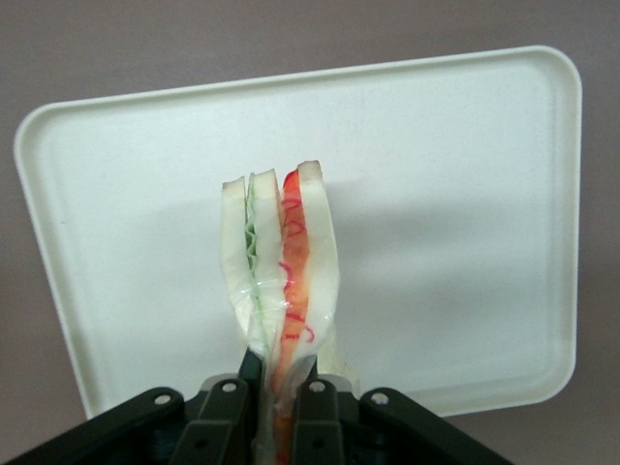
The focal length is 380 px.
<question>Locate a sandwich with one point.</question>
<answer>(282, 282)</answer>
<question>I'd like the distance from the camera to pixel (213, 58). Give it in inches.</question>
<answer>about 9.8 inches</answer>
